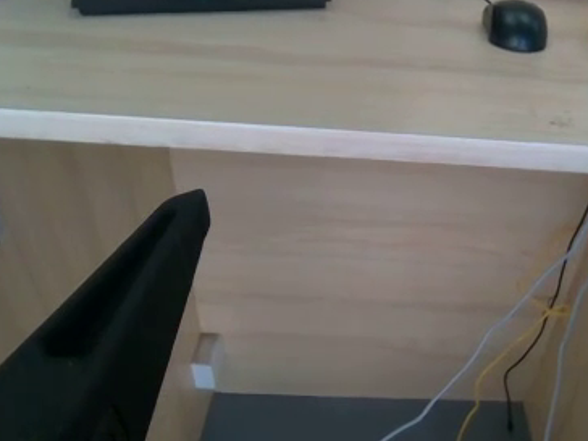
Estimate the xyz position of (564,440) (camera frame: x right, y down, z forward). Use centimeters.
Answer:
(52.2, 42.7, 95.3)

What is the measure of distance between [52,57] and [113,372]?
0.37 m

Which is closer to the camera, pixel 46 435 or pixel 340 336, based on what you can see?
pixel 46 435

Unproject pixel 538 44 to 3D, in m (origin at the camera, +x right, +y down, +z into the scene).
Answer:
(0.210, -0.152, 0.431)

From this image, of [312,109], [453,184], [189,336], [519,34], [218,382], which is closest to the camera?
[312,109]

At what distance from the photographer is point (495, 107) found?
34.3 centimetres

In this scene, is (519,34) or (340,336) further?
(340,336)

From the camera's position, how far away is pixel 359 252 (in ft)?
3.18

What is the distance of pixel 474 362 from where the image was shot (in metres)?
1.10

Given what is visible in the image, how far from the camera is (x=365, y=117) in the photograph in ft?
1.08

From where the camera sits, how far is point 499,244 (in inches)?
36.05

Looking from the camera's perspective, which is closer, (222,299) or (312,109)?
(312,109)

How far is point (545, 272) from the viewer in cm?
92.2

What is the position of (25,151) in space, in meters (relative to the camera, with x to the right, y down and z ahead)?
(-0.246, -0.064, 0.532)

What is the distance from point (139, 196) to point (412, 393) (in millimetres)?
770

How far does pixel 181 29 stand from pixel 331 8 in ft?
0.49

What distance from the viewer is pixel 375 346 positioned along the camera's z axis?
1118 mm

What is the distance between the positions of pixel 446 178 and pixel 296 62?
1.695 feet

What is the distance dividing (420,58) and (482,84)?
61 millimetres

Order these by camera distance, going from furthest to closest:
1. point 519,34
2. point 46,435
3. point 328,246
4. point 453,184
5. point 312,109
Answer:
point 328,246, point 453,184, point 519,34, point 312,109, point 46,435

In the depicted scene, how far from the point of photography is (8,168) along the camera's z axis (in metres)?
0.51

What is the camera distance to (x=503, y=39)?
435 mm

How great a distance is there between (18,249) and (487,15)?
0.50m
